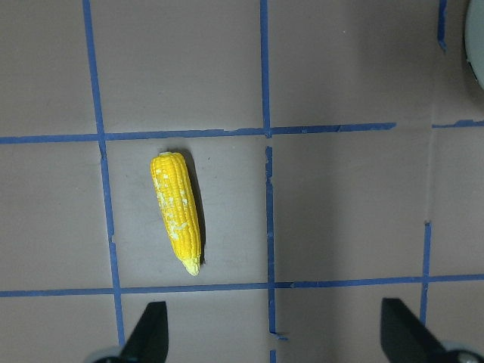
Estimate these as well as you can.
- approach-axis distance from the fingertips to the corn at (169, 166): 310 mm
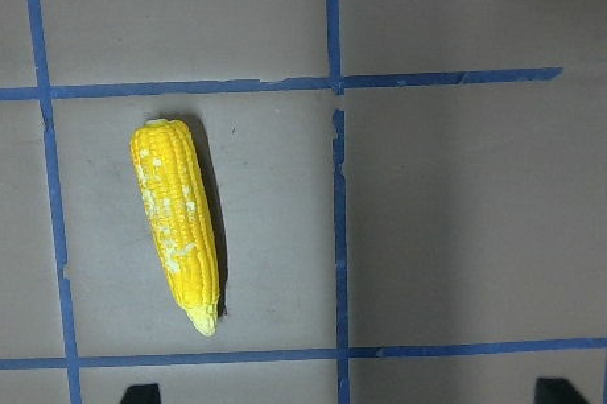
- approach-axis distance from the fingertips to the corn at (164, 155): 306 mm
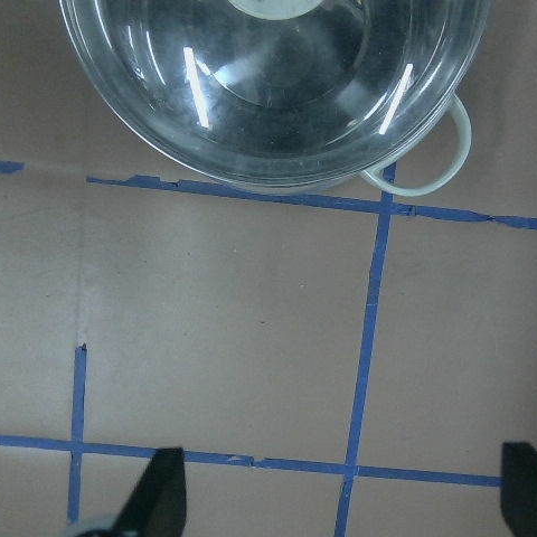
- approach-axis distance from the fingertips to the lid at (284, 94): 254 mm
